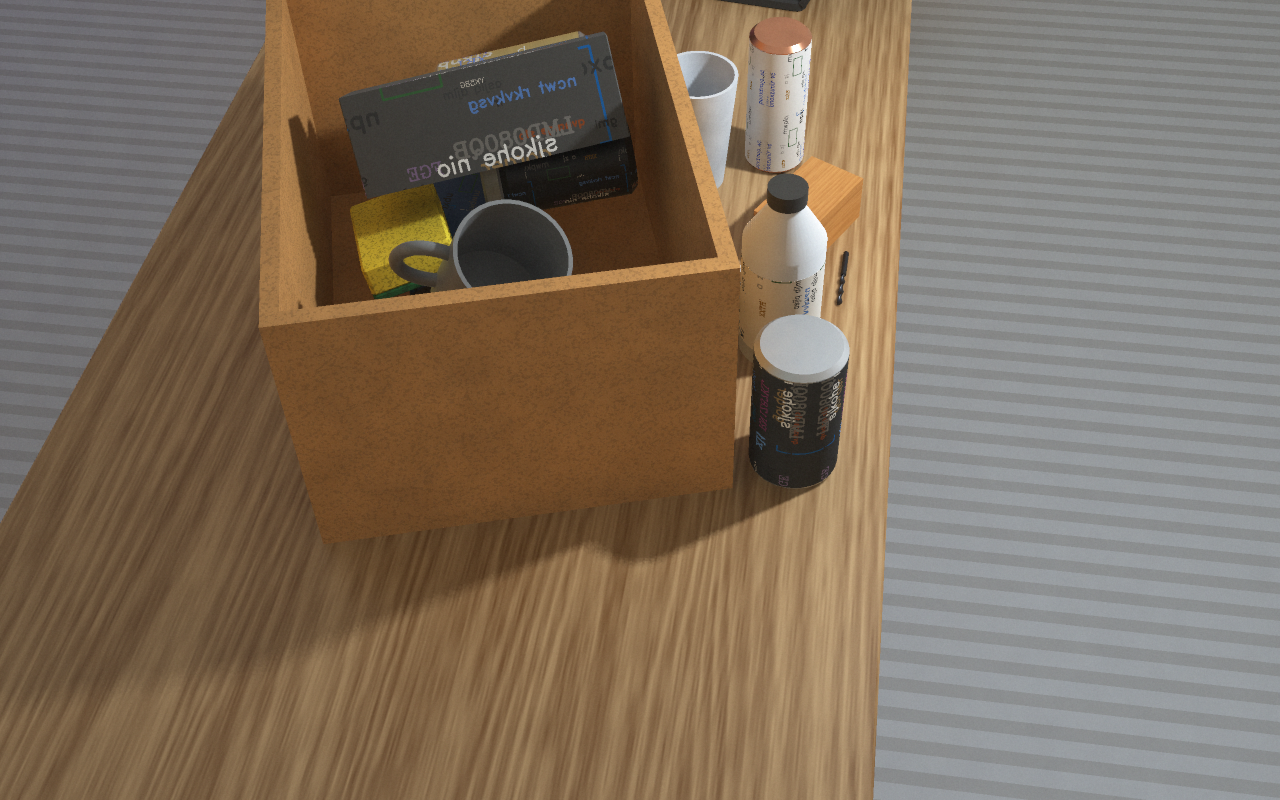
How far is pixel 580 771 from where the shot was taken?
37.21 inches

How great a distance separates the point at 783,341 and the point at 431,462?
25.7 centimetres

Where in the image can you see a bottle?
[780, 260]

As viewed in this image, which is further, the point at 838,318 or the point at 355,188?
the point at 355,188

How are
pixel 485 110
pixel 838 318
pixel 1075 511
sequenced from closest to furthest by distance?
pixel 485 110
pixel 838 318
pixel 1075 511

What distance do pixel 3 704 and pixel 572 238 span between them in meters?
0.580

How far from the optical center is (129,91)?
2.761 m

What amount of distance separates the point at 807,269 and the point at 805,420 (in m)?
0.130

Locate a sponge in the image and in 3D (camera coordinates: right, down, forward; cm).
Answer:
[395, 228], at (-18.6, -13.1, 113.3)

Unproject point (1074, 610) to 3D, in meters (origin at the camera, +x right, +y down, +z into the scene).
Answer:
(0.568, 0.275, 1.943)

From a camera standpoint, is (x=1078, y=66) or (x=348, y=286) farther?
(x=1078, y=66)

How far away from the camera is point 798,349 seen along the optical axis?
1022mm

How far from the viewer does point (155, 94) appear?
108.37 inches

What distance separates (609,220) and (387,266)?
262 millimetres

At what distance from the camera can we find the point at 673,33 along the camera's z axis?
149.2 cm

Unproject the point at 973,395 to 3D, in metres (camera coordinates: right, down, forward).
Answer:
(0.494, -0.007, 2.202)

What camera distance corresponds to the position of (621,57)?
126.9 centimetres

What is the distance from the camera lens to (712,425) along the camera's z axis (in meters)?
1.042

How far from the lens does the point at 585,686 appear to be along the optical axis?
0.987 meters
